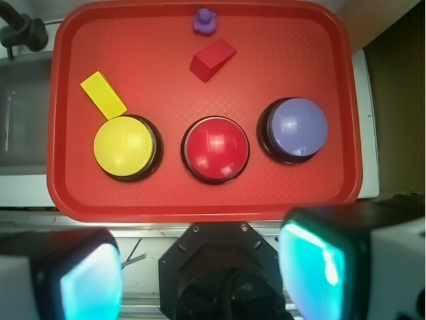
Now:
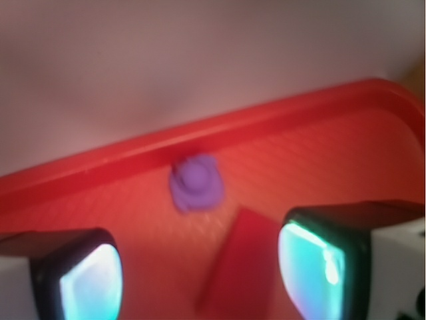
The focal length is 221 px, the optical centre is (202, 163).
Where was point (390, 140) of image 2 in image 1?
[311, 34]
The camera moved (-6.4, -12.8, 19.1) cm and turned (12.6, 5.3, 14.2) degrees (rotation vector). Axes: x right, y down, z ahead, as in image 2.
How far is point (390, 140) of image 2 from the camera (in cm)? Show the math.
Match in image 1: (311, 34)
Lens distortion: too large to triangulate
Estimated depth ≈ 16.4 cm
